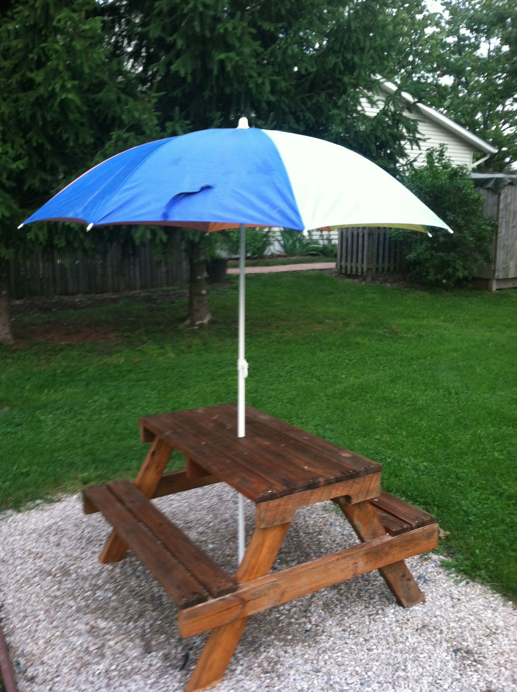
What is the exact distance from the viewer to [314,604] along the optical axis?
129 inches

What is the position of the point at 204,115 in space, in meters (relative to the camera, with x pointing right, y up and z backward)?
(-0.72, 3.09, -8.62)

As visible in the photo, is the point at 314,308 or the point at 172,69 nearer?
the point at 172,69

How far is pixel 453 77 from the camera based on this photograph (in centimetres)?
3728

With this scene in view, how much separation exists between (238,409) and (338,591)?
1.10 metres

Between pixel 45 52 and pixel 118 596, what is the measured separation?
6320mm

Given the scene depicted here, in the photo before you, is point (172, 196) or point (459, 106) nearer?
point (172, 196)

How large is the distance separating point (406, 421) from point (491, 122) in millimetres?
31246

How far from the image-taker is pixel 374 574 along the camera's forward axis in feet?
11.8

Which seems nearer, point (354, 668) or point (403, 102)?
point (354, 668)

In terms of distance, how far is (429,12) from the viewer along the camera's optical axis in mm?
39656

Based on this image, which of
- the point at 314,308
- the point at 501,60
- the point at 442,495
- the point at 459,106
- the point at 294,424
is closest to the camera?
the point at 442,495

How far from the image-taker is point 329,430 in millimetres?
5488

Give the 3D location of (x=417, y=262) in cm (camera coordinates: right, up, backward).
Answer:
(347, 181, -1402)

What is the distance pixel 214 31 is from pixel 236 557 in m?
6.27

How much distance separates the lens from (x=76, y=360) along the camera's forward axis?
8039mm

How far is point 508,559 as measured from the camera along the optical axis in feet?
11.5

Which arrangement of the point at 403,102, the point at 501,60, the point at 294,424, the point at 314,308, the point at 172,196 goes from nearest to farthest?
the point at 172,196, the point at 294,424, the point at 403,102, the point at 314,308, the point at 501,60

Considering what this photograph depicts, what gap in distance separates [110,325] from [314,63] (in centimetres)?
487

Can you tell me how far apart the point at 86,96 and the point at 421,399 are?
17.0ft

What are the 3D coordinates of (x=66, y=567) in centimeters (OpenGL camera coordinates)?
(-108, -126, -365)

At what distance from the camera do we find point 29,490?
14.9 feet

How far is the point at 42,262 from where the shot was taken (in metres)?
12.7
